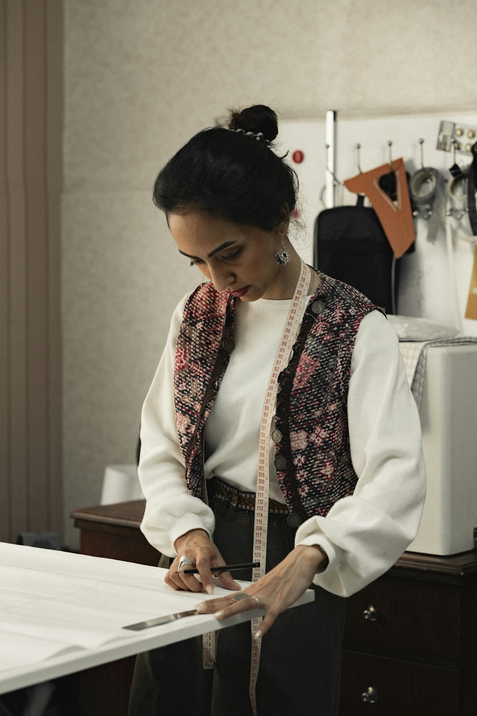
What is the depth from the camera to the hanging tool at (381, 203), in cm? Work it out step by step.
Edge pixels: (368, 170), (401, 256)
Real size parallel to the image plane ≈ 18.3 cm
Size in pixels = √((401 - 368)² + (256 - 170)²) = 92 px
Focal length ≈ 1760 px
Depth = focal length × real size / size in pixels = 1760 × 18.3 / 92 = 350.1 cm
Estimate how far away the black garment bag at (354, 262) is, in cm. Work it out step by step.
Edge pixels: (346, 206), (386, 313)
Real size parallel to the image plane ≈ 22.9 cm
Size in pixels = √((386 - 346)² + (313 - 206)²) = 114 px
Depth = focal length × real size / size in pixels = 1760 × 22.9 / 114 = 353.5 cm
